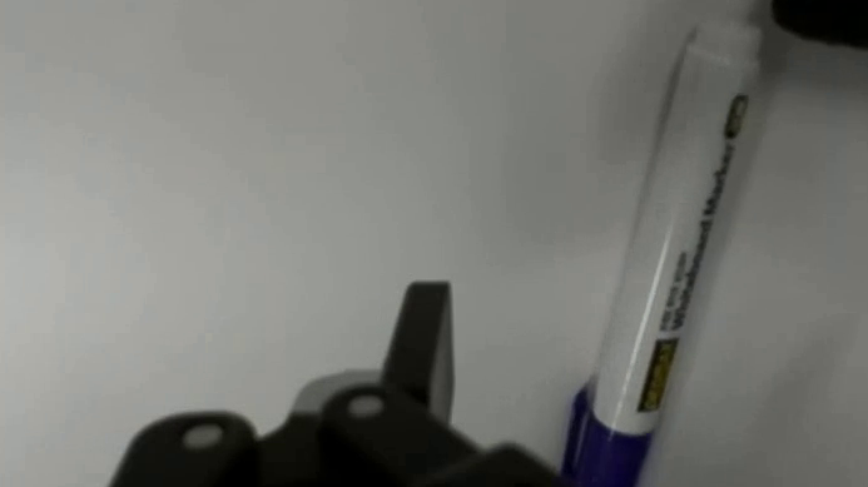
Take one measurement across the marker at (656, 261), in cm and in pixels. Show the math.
Actual size ≈ 1.7 cm
Endpoints: (626, 252), (699, 274)
Size in pixels = √((699 - 626)² + (274 - 252)²) = 76 px
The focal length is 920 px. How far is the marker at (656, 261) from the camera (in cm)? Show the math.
Distance from the camera = focal length × actual size / size in pixels = 920 × 1.7 / 76 = 20.6 cm
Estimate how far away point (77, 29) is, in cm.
19.0
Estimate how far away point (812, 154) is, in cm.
19.9
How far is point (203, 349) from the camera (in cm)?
22.2
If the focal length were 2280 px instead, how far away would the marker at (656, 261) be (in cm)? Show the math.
Distance from the camera = focal length × actual size / size in pixels = 2280 × 1.7 / 76 = 51.0 cm
